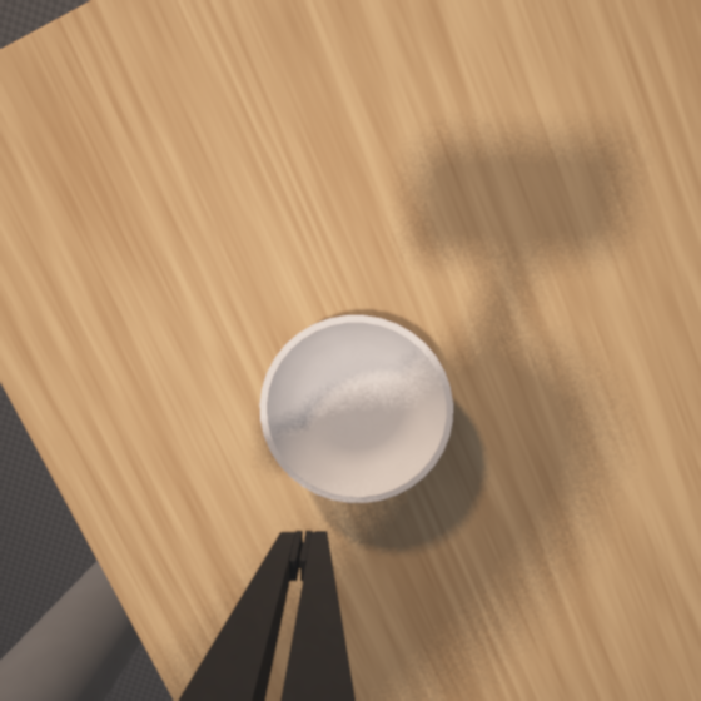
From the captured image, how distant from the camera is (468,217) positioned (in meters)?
0.218

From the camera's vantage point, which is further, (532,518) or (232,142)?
(532,518)

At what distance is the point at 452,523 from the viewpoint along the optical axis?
24.0 centimetres

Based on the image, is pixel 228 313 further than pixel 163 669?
No

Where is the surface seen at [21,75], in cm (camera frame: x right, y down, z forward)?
(-14.8, -12.4, 21.7)

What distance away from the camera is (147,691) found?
1275mm

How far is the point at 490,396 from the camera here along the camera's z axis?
230mm

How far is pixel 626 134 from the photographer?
211 millimetres

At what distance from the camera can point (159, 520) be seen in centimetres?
24.7

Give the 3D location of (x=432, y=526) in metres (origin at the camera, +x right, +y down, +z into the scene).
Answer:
(0.041, 0.088, 0.241)

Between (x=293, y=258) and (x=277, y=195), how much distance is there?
2.9 cm

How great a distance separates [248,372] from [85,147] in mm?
127

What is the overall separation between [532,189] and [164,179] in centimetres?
16.7

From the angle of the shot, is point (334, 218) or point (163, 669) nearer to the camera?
point (334, 218)

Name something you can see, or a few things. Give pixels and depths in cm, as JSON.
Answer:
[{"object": "bowl", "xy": [356, 408], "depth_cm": 23.0}]

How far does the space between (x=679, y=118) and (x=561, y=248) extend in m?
0.072

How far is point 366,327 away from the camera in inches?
8.41

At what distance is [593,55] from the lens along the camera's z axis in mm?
207
